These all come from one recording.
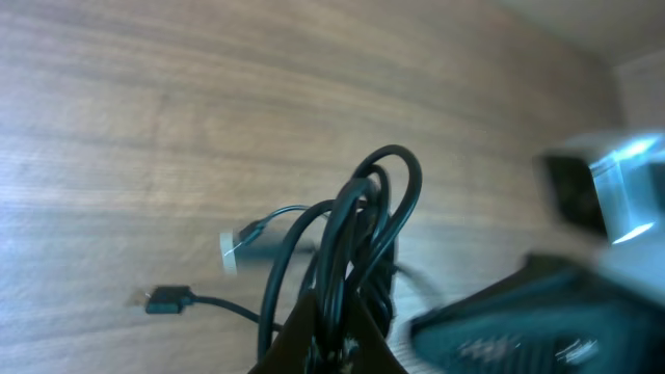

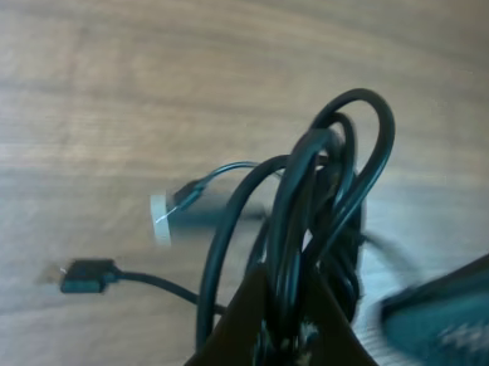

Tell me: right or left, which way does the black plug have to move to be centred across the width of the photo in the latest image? right
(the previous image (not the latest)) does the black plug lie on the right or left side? left
